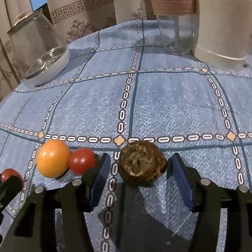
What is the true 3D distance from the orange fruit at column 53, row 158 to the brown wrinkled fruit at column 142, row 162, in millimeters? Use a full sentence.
The straight-line distance between the orange fruit at column 53, row 158 and the brown wrinkled fruit at column 142, row 162 is 87 mm.
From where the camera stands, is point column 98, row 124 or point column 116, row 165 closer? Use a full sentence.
Out of point column 98, row 124 and point column 116, row 165, closest to the camera is point column 116, row 165.
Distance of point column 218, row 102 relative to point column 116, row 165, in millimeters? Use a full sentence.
The distance of point column 116, row 165 from point column 218, row 102 is about 143 mm.
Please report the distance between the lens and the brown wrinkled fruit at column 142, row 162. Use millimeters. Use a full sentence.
The range from the camera to the brown wrinkled fruit at column 142, row 162 is 105 mm.
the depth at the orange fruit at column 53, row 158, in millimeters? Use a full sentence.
From the lens, the orange fruit at column 53, row 158 is about 118 mm away.
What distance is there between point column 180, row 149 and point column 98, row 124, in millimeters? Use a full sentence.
The vector from point column 180, row 149 to point column 98, row 124 has a length of 98 mm.
